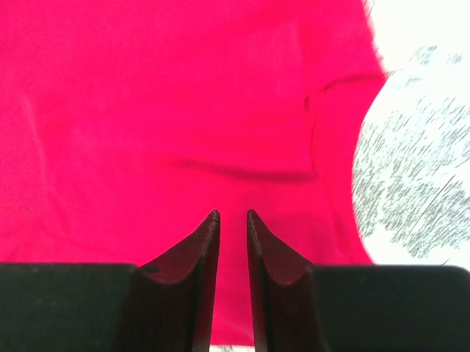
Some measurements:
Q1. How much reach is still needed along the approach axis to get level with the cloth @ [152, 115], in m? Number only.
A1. 0.076

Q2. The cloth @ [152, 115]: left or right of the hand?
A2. left

